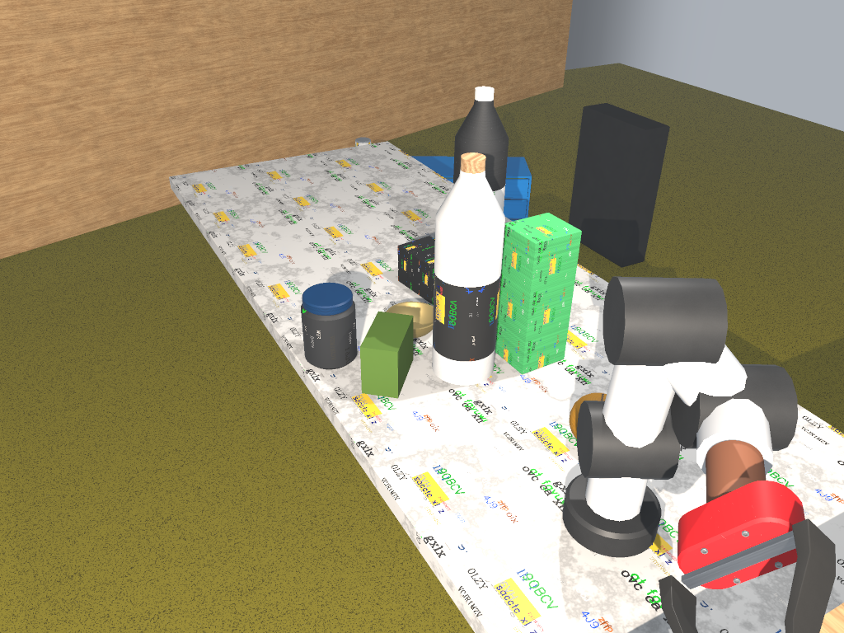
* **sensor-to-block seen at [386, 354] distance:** 95.0 cm
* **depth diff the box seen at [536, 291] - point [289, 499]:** -114.2 cm
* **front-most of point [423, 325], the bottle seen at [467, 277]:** The bottle seen at [467, 277]
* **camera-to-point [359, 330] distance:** 112.5 cm
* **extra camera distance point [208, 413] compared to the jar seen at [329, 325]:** 144.2 cm
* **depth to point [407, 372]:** 103.0 cm
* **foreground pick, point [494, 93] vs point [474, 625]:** Point [474, 625]
